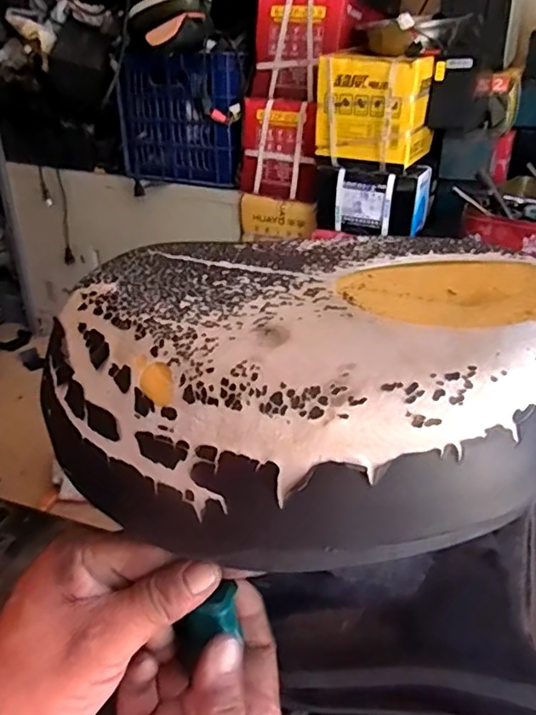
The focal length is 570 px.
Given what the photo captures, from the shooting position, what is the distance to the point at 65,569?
269 millimetres

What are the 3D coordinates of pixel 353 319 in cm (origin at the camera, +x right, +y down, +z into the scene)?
(3.7, -1.6, 24.6)

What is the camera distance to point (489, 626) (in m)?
0.291

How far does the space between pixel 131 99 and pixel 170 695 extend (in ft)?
4.422

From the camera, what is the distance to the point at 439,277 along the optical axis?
298mm

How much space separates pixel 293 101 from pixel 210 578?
114.2 centimetres

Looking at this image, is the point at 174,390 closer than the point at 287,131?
Yes

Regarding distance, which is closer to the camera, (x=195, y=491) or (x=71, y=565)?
(x=195, y=491)

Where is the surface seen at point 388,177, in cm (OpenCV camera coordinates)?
(23.4, -35.0, 110.2)

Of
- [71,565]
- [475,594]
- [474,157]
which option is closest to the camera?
[71,565]

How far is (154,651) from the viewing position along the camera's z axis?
0.959ft

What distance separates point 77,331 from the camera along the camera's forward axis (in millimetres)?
292

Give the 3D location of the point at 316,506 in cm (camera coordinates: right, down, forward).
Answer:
(1.9, 5.7, 21.7)

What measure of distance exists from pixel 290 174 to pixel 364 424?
1.124 metres

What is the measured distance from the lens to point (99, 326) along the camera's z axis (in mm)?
280

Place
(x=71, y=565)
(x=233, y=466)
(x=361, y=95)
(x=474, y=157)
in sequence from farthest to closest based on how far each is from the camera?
(x=474, y=157), (x=361, y=95), (x=71, y=565), (x=233, y=466)

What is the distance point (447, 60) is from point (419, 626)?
1.043 m

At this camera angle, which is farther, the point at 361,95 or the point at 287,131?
the point at 287,131

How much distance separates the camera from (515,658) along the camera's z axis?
0.274m

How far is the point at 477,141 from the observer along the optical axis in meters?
1.173

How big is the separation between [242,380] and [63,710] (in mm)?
165

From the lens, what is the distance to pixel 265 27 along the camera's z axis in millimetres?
1187

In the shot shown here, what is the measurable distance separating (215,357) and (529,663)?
0.211 metres
